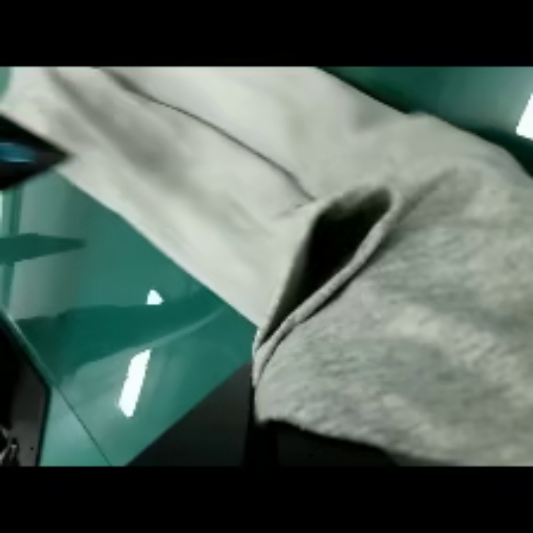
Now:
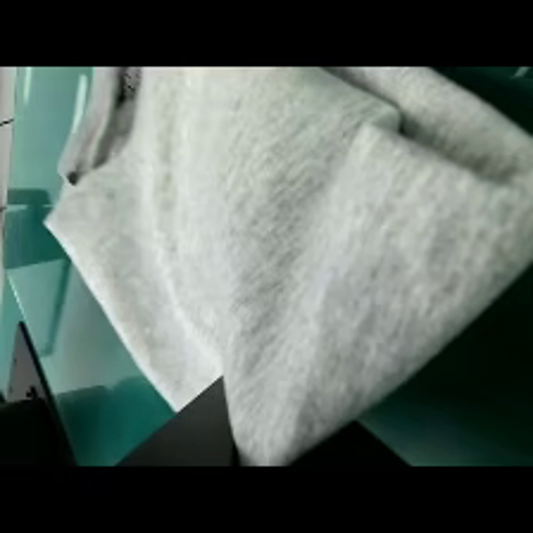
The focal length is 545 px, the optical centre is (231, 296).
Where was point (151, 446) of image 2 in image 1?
on the gripper
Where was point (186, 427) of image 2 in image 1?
on the gripper
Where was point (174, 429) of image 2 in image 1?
on the gripper
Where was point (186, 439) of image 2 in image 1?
on the gripper
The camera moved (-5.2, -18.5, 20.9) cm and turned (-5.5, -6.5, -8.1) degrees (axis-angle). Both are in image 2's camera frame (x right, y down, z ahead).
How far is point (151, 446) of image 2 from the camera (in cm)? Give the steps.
Match in image 1: it moves with the camera, so can't triangulate
Depth ≈ 11.0 cm
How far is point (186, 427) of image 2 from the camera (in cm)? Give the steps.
Match in image 1: it moves with the camera, so can't triangulate
Depth ≈ 11.8 cm
